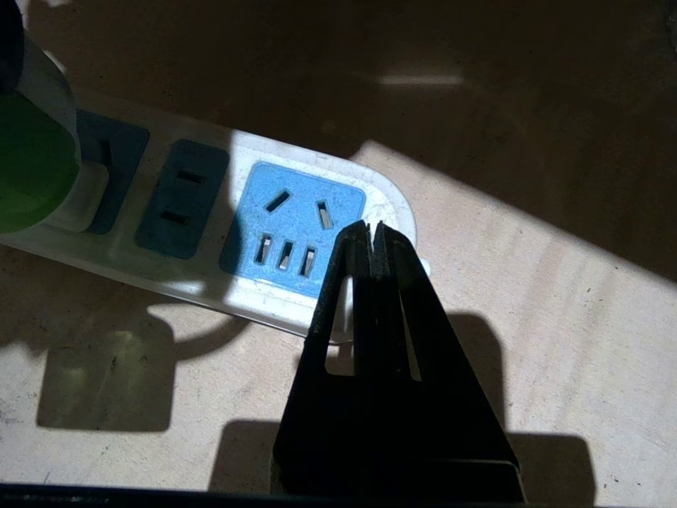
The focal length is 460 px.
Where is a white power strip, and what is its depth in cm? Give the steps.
Location: (107, 255)
Endpoints: (163, 293), (213, 126)
Size in the image = sqrt((213 - 163)**2 + (293 - 126)**2) = 174 px
Real size ~ 5.0 cm
Distance from the camera = focal length * real size / size in the image = 460 * 5.0 / 174 = 13.2 cm
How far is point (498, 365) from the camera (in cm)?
12.3
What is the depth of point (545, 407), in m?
0.120
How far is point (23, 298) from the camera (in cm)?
14.4
